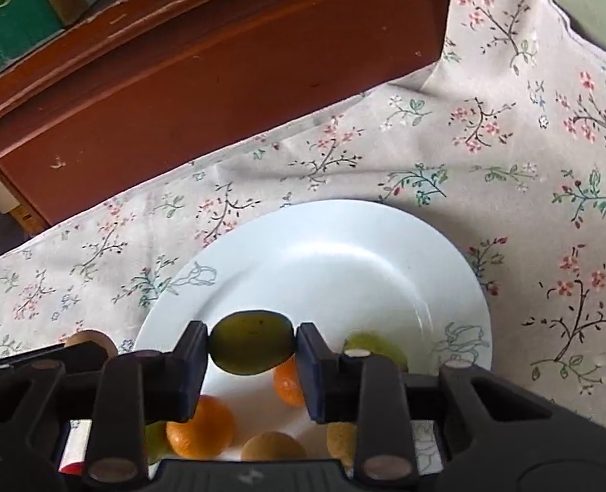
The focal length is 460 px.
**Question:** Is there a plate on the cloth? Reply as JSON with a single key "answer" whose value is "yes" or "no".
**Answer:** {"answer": "yes"}

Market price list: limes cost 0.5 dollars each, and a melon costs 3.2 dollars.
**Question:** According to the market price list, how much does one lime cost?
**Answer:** 0.5 dollars

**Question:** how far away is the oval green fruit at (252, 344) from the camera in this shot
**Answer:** ~5.4 in

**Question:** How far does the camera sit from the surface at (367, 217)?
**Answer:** ~11.0 in

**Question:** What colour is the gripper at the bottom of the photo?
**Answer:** Black

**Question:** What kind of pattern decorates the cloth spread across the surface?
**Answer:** The cloth has a floral pattern of small flowers and leafy sprigs.

